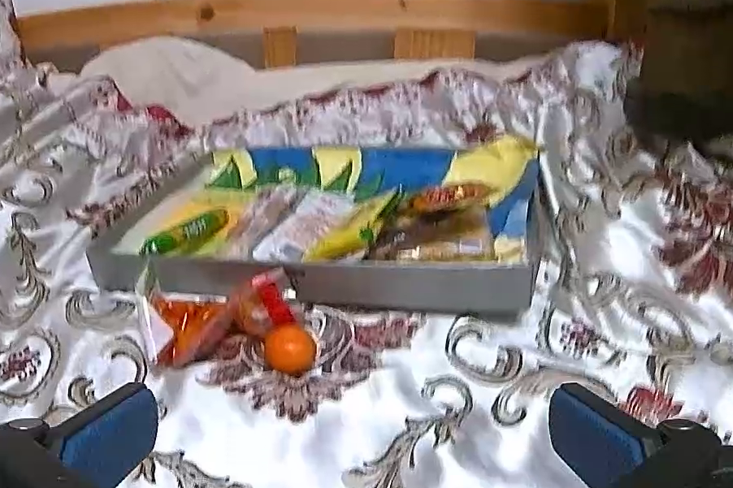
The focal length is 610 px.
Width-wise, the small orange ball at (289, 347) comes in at 35 millimetres.
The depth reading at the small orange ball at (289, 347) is 391 millimetres.
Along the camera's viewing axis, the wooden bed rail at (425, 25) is 846 millimetres out.
